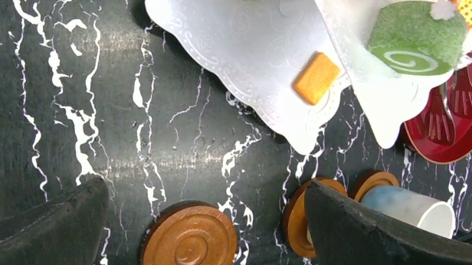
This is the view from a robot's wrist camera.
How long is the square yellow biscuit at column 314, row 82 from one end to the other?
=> 5.7 centimetres
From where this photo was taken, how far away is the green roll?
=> 22.1 centimetres
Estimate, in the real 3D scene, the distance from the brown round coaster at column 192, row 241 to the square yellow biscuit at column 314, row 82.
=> 22.7 centimetres
